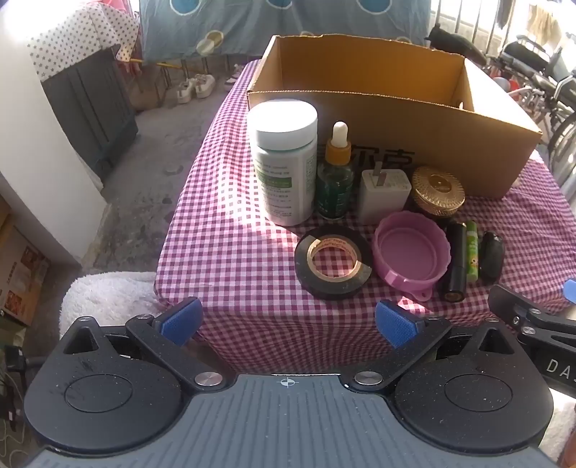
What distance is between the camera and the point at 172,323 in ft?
0.325

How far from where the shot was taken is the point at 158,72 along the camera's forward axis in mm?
1344

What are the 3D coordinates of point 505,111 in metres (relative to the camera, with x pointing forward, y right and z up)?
(0.220, 0.260, 0.151)

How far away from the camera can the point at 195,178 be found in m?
0.287

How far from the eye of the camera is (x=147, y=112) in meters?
1.313

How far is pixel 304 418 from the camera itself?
1.87 inches

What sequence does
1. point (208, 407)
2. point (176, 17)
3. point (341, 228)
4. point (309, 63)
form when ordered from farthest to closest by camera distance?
point (176, 17)
point (309, 63)
point (341, 228)
point (208, 407)

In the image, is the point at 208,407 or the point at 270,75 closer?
the point at 208,407

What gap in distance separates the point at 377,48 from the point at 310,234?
0.980 ft

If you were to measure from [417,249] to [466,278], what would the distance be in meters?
0.052

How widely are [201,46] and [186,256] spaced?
1582mm

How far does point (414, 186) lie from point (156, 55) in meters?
1.754

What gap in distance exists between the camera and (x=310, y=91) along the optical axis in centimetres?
18.2

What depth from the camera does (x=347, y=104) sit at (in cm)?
18.9

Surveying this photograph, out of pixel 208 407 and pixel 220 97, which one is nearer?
pixel 208 407

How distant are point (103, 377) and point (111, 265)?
2.843 feet

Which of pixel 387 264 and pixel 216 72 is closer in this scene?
pixel 387 264

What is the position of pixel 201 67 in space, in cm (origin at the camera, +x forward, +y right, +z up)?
(140.3, -55.8, 106.6)

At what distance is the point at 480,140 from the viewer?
19.6cm

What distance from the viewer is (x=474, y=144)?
7.91 inches

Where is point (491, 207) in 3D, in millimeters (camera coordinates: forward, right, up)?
(250, 235, 34)

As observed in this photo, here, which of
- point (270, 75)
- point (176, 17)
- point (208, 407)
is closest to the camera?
point (208, 407)

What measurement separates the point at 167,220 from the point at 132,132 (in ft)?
2.130
